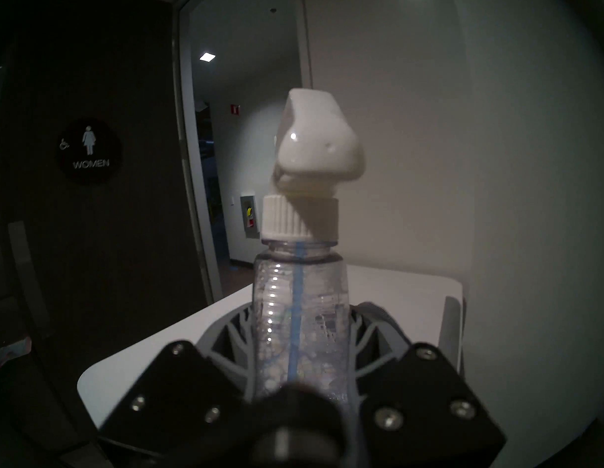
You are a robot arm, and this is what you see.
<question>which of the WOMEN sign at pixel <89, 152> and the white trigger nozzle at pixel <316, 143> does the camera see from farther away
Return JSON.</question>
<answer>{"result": "WOMEN sign"}</answer>
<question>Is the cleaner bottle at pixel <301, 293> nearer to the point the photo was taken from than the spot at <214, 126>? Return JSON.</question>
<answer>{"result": true}</answer>
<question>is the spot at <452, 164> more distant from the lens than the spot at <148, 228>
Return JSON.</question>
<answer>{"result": false}</answer>
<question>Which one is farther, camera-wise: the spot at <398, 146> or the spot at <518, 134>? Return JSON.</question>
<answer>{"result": "spot at <398, 146>"}</answer>
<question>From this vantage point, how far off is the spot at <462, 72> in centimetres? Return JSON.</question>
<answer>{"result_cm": 46.2}</answer>
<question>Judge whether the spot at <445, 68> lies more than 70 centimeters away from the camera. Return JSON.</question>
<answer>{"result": false}</answer>
